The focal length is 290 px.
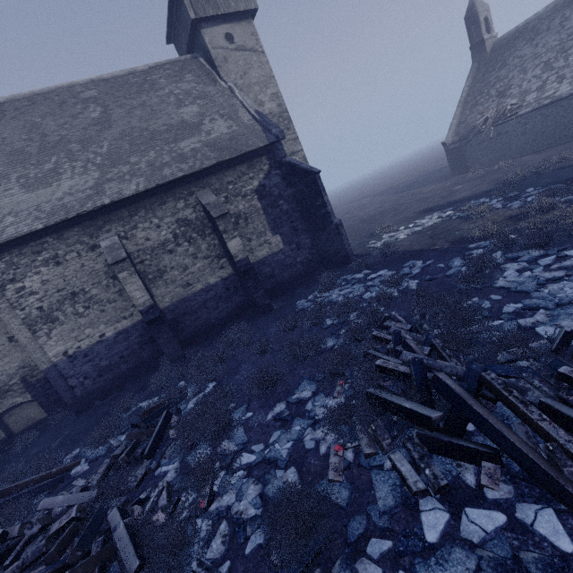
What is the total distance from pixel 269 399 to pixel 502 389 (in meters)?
4.67

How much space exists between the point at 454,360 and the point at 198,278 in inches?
422

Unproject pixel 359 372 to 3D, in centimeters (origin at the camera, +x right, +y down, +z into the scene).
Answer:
(153, 180, 602)

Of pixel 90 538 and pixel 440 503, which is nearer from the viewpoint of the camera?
pixel 440 503

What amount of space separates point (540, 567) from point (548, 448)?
1.18 metres

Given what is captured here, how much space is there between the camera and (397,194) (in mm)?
32250

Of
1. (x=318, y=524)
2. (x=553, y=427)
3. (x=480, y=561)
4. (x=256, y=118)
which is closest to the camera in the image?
(x=480, y=561)

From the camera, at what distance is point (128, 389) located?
11.9 meters

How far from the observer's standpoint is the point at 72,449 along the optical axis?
9.01 metres

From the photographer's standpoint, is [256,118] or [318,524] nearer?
[318,524]

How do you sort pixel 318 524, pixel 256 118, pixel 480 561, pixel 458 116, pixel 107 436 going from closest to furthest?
pixel 480 561
pixel 318 524
pixel 107 436
pixel 256 118
pixel 458 116

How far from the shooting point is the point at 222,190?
518 inches

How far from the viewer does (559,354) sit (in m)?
4.52

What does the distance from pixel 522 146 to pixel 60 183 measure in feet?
95.9

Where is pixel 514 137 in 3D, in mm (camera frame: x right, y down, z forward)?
(17174, -11235, 21594)

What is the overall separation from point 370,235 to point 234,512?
1737cm

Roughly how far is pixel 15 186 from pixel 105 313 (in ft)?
19.5

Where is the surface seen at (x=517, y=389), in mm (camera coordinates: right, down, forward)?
(3420, 1534, 4250)

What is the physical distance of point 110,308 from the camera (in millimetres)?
11727

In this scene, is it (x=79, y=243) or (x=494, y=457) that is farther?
(x=79, y=243)

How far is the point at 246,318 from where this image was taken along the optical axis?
13844mm

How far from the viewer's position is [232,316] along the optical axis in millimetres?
13750

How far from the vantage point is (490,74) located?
947 inches
